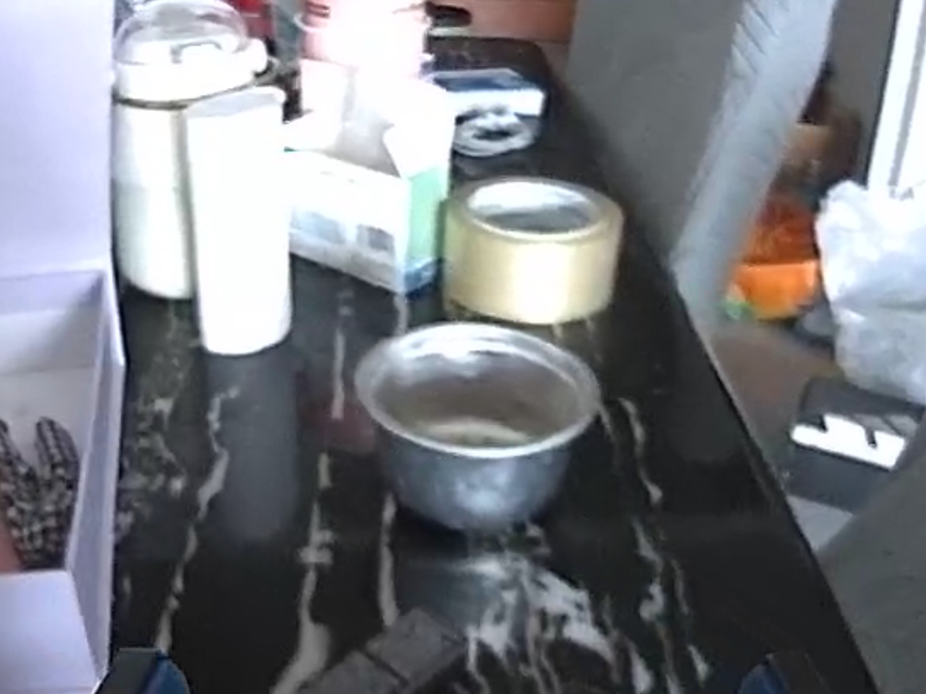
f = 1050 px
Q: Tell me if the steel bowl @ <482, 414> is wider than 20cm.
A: no
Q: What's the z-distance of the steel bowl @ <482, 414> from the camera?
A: 48.0cm
